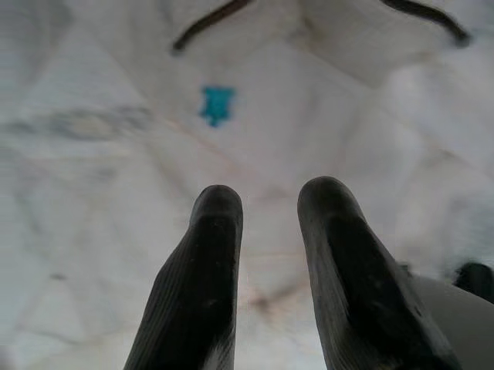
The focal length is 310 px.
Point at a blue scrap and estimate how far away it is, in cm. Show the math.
Pixel: (217, 104)
Opposite edges: (214, 127), (219, 86)
Size in pixels = sqrt((219 - 214)**2 + (127 - 86)**2) = 41 px
Real size ~ 9.4 cm
Distance = focal length * real size / size in pixels = 310 * 9.4 / 41 = 71.1 cm
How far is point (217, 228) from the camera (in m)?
0.070
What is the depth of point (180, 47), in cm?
71.5
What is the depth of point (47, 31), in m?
0.812
